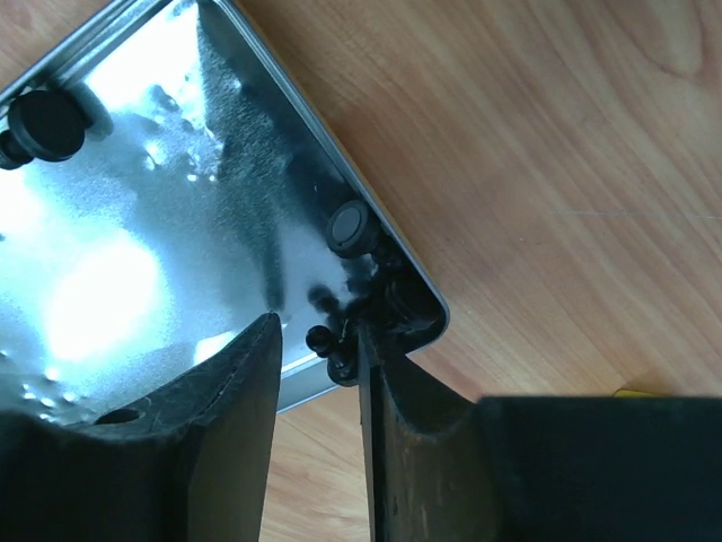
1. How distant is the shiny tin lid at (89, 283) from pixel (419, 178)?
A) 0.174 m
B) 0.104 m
B) 0.104 m
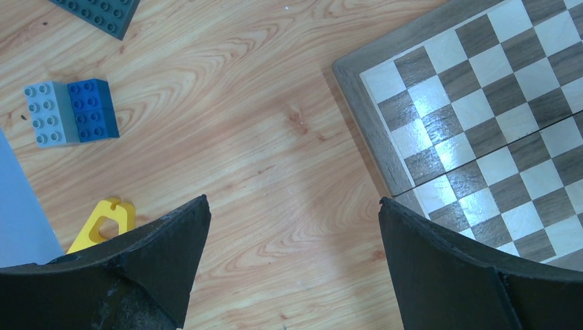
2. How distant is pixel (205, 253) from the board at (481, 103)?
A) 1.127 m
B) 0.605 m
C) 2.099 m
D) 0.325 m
D) 0.325 m
